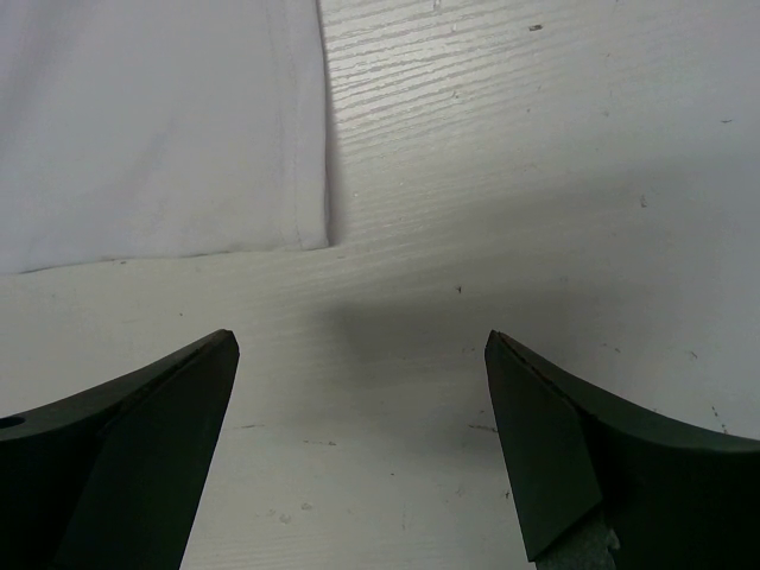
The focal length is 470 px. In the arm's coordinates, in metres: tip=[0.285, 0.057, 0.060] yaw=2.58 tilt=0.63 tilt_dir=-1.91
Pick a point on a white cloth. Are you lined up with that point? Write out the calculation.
White cloth: pixel (162, 121)
Going straight down, the gripper lands at: (384, 299)
Gap right in the picture: about -0.092 m
Gap up in the picture: about 0.072 m
Picture right, in the arm's axes = (cos(yaw), sin(yaw)) = (cos(2.58), sin(2.58)) = (-0.846, 0.533)
Picture up, in the arm's axes = (-sin(yaw), cos(yaw)) = (-0.533, -0.846)
Move = gap right * picture right + gap up * picture up = -0.092 * (-0.846, 0.533) + 0.072 * (-0.533, -0.846) = (0.039, -0.110) m
New position = tip + move = (0.285, 0.057) + (0.039, -0.110) = (0.324, -0.053) m
Distance to move = sqrt(0.039^2 + (-0.110)^2) = 0.117 m
Lined up (within 0.02 m)? 0.117 >= 0.02, so no
